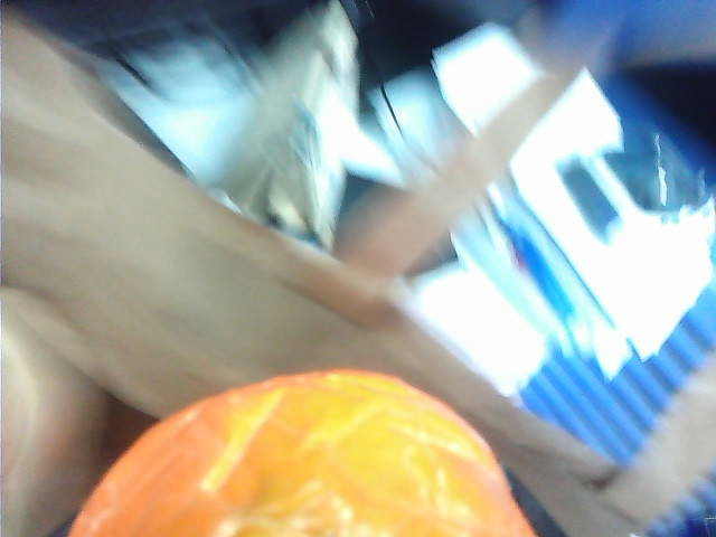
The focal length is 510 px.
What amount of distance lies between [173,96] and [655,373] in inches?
24.74

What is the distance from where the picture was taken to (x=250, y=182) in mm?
458

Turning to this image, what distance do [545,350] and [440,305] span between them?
0.140 m

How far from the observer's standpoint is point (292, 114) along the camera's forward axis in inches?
18.05

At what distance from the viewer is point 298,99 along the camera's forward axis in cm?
46.9

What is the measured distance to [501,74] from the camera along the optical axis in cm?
62.7

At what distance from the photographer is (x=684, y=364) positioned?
593mm

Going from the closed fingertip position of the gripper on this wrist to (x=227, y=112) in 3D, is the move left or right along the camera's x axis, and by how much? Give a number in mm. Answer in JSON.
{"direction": "left", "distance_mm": 149}

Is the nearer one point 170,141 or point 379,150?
point 170,141

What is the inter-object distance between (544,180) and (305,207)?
29.2 cm

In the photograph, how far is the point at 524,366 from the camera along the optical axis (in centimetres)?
57.0

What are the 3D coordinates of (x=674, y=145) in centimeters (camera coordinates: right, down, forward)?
(38.7, -15.7, 64.4)

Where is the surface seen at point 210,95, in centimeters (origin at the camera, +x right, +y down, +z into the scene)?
(-17.7, -19.7, 57.5)

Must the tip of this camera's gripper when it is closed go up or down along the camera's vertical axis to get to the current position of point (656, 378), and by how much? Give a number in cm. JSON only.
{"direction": "down", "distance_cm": 8.9}

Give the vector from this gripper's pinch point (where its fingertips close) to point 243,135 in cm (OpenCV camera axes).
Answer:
(-12.0, -17.7, 43.3)

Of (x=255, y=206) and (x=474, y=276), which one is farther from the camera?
(x=474, y=276)

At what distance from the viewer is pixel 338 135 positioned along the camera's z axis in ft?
1.692

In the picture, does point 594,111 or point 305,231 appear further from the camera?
point 594,111

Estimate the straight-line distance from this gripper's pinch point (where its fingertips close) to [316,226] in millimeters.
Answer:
416

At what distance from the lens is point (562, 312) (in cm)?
60.3

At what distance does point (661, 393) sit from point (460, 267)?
27.4cm

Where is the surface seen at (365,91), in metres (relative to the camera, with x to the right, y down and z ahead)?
(-0.003, -0.243, 0.692)

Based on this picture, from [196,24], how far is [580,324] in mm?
573

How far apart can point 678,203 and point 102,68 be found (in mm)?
671

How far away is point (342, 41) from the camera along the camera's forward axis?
0.491 meters
